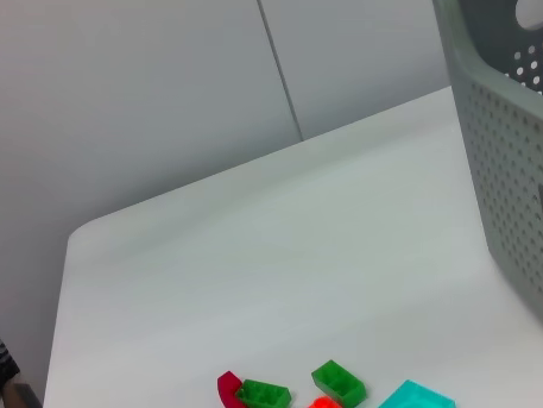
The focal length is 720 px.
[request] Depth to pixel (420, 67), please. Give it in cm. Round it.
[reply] 77 cm.
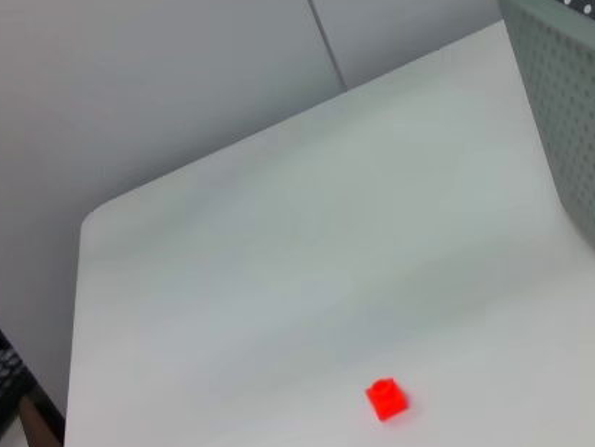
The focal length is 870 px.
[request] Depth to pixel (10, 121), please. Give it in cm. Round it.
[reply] 78 cm.
